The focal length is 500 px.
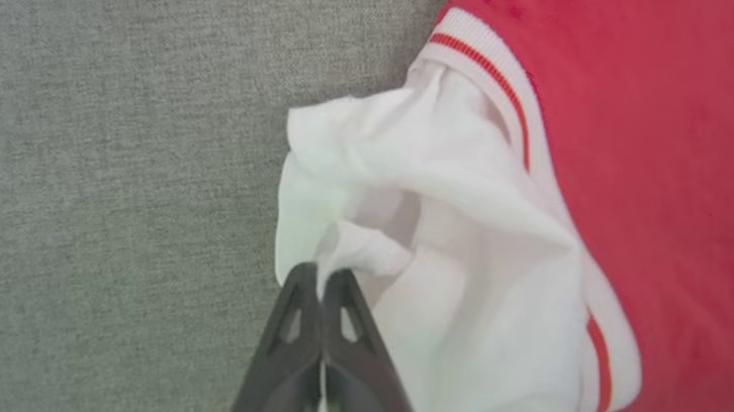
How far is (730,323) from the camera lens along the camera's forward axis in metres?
0.17

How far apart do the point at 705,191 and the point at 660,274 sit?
3.2cm

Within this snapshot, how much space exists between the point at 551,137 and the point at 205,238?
4.33 inches

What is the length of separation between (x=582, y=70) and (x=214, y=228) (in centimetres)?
12.4

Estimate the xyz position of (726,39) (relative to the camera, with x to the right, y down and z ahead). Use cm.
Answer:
(11.9, -5.5, 16.6)

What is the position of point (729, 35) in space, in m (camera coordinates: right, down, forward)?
(0.120, -0.056, 0.166)

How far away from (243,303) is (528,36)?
0.390 feet

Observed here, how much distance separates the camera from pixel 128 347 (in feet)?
0.48

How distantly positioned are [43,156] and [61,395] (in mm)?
74

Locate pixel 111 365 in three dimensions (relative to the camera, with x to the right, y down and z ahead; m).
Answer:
(-0.078, 0.049, 0.145)

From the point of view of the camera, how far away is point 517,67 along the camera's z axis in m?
0.14

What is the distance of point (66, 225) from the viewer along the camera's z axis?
0.456 ft

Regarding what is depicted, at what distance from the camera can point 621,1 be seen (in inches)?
6.25

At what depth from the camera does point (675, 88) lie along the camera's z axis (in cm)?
16.4

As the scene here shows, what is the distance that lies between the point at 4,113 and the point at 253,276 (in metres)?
0.09

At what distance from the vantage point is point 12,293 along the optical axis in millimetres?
139

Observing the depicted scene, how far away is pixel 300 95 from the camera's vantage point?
145mm

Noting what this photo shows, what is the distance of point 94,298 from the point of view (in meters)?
0.14
